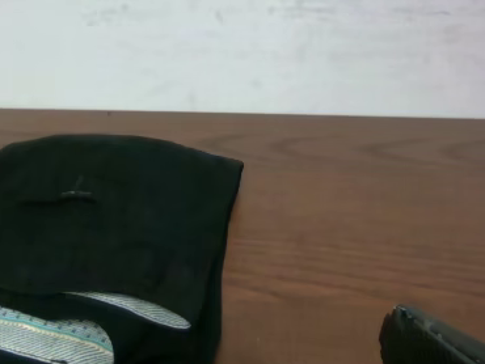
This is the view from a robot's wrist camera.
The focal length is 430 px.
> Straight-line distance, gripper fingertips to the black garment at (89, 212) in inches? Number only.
9.8
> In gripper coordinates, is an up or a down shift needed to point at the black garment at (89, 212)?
down
